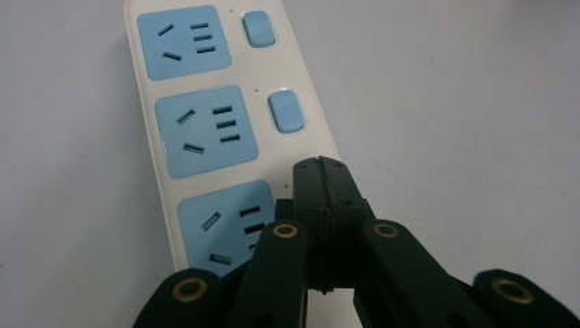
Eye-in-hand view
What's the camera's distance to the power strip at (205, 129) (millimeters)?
119 mm
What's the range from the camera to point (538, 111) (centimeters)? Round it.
18 cm
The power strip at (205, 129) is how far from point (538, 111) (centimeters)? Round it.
20 cm
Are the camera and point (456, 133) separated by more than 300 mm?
no
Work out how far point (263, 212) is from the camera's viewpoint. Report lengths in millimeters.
114 mm
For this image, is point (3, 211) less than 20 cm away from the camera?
yes
